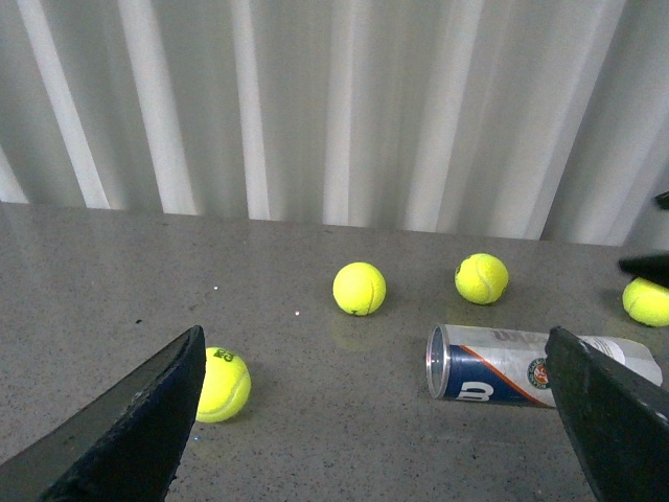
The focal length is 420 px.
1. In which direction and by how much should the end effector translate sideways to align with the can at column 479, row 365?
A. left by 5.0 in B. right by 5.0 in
B.
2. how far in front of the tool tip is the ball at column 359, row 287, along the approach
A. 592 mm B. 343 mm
B.
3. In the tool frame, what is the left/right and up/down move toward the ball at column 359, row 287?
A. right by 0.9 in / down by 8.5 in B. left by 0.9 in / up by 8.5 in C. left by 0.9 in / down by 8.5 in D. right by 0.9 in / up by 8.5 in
A.
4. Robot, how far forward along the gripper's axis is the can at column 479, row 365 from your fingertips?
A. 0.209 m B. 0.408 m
A.
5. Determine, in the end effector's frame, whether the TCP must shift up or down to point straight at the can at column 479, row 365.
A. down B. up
A.
